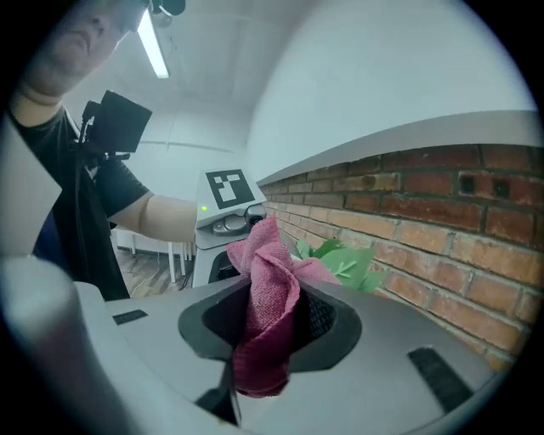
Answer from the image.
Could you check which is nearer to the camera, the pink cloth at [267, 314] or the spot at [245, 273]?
the pink cloth at [267, 314]
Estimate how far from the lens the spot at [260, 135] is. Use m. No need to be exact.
about 1.12 meters
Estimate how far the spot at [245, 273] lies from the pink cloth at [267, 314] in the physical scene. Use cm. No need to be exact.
about 4 centimeters
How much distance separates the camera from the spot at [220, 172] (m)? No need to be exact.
about 0.16 meters
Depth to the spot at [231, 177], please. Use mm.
about 170 millimeters
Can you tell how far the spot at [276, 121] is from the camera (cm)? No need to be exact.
about 72 centimeters
